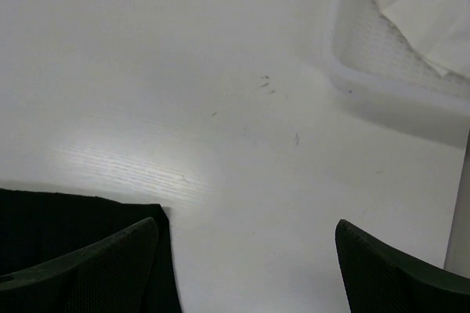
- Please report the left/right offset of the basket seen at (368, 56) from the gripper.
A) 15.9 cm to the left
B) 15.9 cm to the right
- B
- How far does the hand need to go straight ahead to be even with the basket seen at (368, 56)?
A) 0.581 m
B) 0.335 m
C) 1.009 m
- B
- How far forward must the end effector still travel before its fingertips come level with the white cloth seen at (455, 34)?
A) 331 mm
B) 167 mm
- A
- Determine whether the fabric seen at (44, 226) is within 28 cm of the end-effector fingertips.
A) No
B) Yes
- A
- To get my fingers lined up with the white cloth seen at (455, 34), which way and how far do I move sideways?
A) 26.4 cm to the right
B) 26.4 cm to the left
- A
